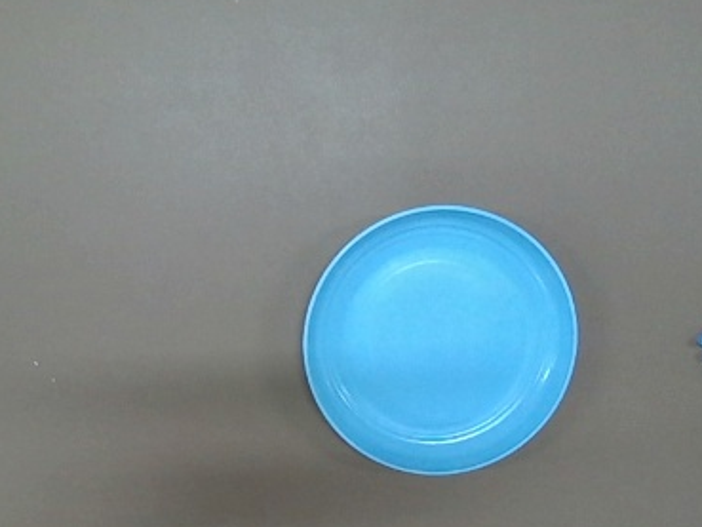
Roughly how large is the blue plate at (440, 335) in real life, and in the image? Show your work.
Real size: about 19.6 cm
Edges: (344, 436), (537, 242)
Apparent size = sqrt((537 - 344)^2 + (436 - 242)^2) = 274 px
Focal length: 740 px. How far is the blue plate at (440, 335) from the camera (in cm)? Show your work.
Depth = focal length * real size / apparent size = 740 * 19.6 / 274 = 52.9 cm
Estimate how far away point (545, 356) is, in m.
0.541
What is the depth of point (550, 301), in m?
0.532
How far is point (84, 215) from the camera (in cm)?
53.9
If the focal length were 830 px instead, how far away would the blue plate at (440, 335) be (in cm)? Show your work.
Depth = focal length * real size / apparent size = 830 * 19.6 / 274 = 59.4 cm
